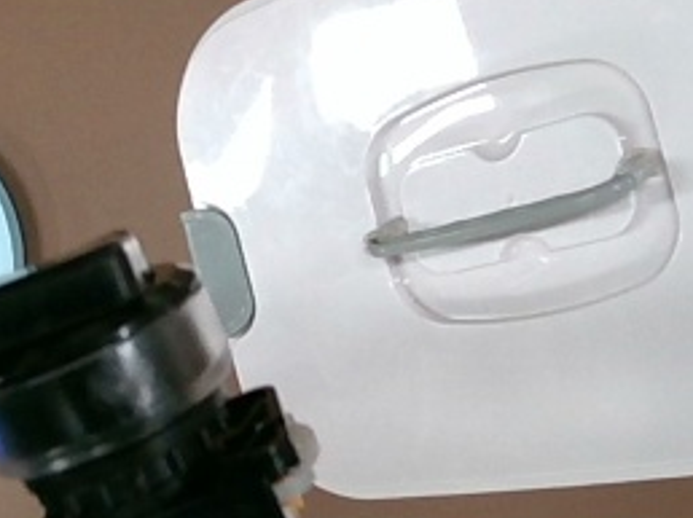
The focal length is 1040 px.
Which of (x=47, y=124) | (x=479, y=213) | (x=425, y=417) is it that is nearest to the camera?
(x=479, y=213)

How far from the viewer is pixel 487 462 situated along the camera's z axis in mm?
448

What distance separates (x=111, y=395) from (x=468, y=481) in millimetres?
348

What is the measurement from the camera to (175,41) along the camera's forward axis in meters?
0.691

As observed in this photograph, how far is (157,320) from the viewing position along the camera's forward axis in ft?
0.424

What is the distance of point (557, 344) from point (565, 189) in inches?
2.47

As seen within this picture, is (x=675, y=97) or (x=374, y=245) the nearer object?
(x=675, y=97)

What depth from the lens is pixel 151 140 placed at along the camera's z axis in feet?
2.349

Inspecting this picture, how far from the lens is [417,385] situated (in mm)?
459

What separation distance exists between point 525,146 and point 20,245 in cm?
49.6

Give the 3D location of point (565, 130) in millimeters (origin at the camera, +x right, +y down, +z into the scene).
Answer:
(84, -50, 406)

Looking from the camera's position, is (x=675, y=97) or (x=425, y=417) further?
(x=425, y=417)

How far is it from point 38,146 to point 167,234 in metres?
0.139

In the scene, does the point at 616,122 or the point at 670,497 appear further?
the point at 670,497

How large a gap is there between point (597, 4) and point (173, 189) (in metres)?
0.389

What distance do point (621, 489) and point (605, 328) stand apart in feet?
0.673

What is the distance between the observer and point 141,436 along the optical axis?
0.127m

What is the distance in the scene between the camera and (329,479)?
492 millimetres

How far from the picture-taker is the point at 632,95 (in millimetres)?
391

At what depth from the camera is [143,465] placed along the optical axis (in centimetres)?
12.7

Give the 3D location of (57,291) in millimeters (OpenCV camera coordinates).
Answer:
(-36, 4, 126)

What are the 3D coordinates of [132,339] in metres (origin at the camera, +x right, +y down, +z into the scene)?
(-0.026, 0.010, 0.126)

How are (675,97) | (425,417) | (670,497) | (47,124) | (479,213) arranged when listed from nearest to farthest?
(675,97), (479,213), (425,417), (670,497), (47,124)
